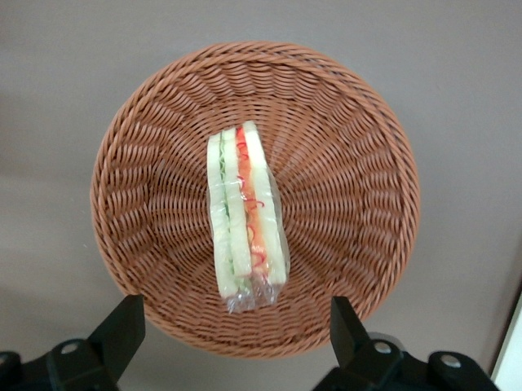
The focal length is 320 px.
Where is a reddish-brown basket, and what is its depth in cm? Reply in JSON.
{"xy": [339, 158], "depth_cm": 31.2}
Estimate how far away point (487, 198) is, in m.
0.335
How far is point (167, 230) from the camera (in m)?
0.331
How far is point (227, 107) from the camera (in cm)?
30.5
